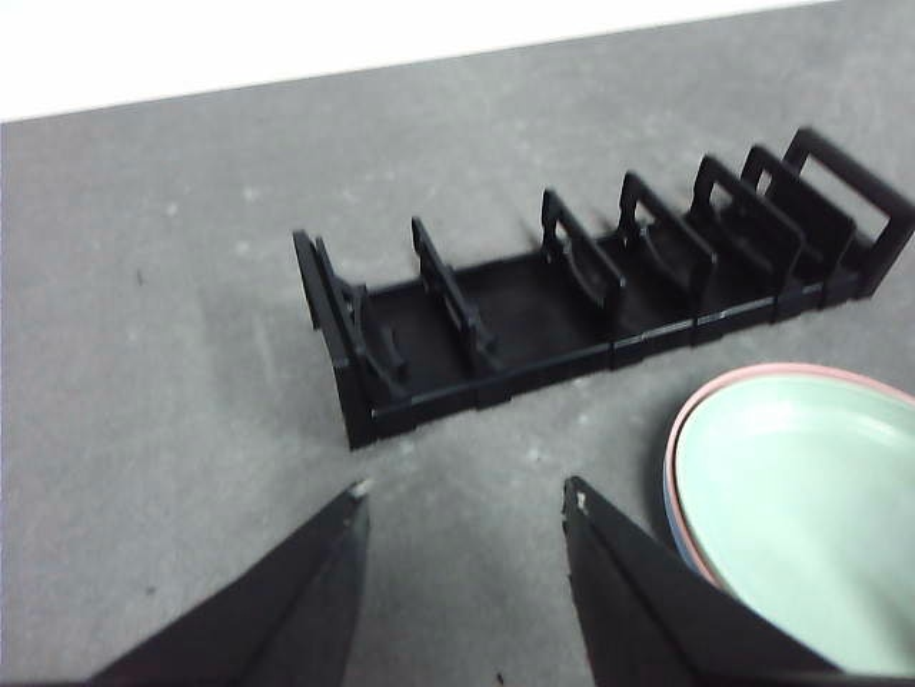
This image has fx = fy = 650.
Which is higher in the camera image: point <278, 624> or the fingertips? the fingertips
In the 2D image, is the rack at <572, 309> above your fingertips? yes
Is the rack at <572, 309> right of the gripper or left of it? right
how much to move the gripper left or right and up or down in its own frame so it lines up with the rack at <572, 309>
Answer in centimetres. 7.3 centimetres to the right and 6.7 centimetres down
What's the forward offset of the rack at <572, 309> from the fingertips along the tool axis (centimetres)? roughly 33.6 centimetres
